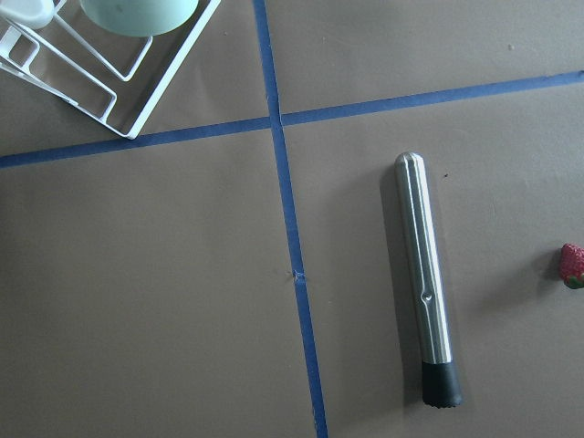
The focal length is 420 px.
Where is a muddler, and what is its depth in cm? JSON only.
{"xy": [424, 284], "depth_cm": 34.5}
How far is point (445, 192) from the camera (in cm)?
36.1
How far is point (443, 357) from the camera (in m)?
0.34
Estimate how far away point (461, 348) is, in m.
0.36
